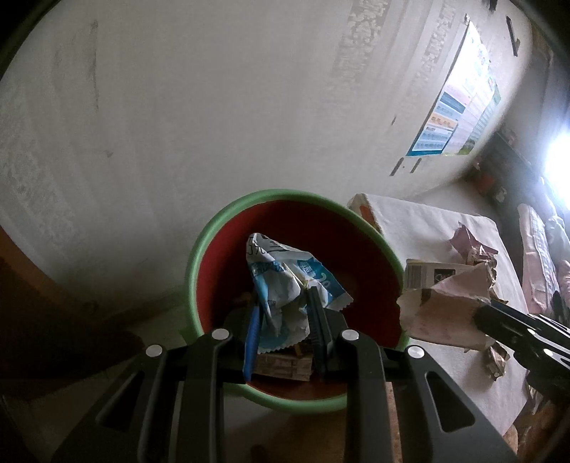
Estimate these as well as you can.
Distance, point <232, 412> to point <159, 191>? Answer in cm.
52.6 centimeters
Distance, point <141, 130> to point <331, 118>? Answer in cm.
31.7 centimeters
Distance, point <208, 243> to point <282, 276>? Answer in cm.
12.5 centimeters
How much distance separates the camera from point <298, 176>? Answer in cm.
44.5 centimeters
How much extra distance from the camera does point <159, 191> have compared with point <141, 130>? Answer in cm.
8.7 centimeters
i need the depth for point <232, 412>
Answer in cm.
41.4 centimeters
